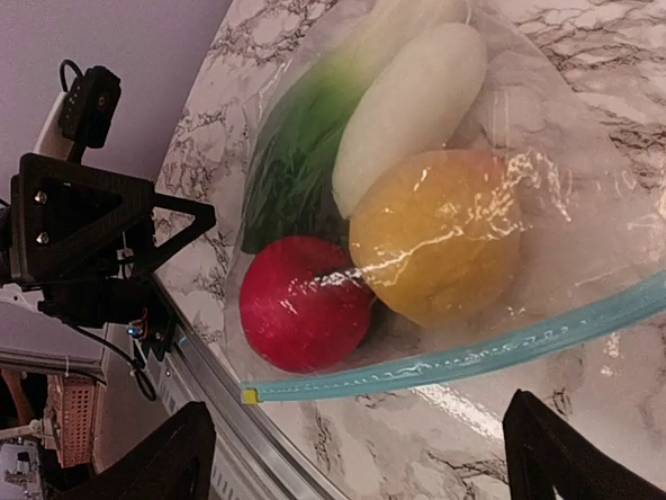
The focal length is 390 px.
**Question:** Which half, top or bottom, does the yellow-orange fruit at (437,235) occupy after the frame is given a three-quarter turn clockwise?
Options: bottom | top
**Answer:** top

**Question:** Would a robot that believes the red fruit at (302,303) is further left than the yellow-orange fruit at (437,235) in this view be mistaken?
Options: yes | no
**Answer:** no

